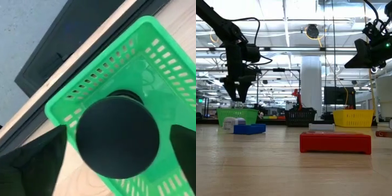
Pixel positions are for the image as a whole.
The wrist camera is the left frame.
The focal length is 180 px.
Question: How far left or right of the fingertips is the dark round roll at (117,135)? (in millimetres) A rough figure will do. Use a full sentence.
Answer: Taken left-right from the claw, the dark round roll at (117,135) is located 1 millimetre left.

